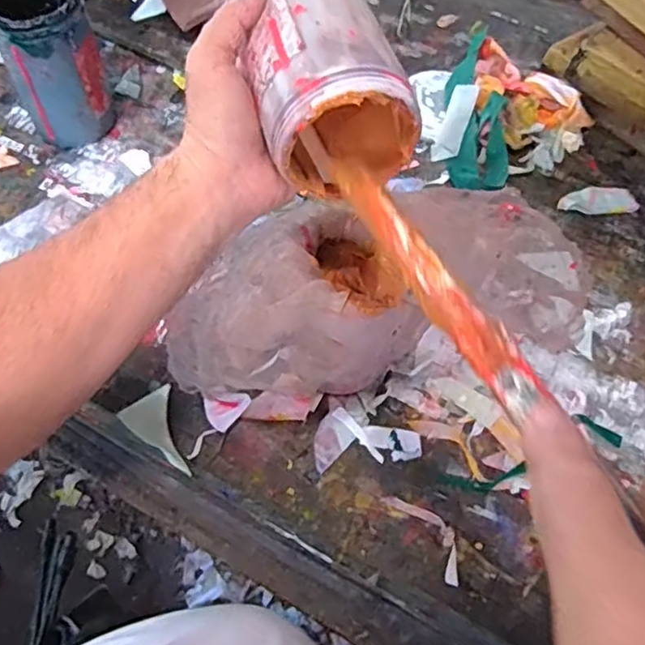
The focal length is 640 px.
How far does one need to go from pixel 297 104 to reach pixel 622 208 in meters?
0.49

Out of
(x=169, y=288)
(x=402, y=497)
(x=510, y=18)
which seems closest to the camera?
(x=169, y=288)

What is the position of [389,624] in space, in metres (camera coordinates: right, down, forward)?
(0.050, 0.230, 0.514)

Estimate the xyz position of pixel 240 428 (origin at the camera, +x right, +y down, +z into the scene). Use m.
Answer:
(-0.076, 0.093, 0.582)

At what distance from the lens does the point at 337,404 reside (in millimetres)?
587

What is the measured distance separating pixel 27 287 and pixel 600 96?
62.2cm

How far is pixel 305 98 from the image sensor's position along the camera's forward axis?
349 mm

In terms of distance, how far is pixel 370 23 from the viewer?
0.38 meters

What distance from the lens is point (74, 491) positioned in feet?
4.84

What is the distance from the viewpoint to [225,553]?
53.4 cm

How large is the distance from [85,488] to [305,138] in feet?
4.19

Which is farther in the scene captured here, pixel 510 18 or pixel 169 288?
pixel 510 18

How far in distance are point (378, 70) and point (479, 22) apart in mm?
581

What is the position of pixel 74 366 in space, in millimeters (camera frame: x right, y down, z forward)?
(-144, 24, 365)

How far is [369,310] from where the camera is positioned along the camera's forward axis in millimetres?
448

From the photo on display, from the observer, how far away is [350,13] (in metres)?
0.38

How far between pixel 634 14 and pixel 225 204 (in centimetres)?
52.4

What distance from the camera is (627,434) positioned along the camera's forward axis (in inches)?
23.38

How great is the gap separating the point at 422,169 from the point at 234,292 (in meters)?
0.36

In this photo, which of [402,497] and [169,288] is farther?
[402,497]

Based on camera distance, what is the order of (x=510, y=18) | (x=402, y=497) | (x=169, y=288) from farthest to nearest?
1. (x=510, y=18)
2. (x=402, y=497)
3. (x=169, y=288)

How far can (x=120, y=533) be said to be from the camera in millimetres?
1451
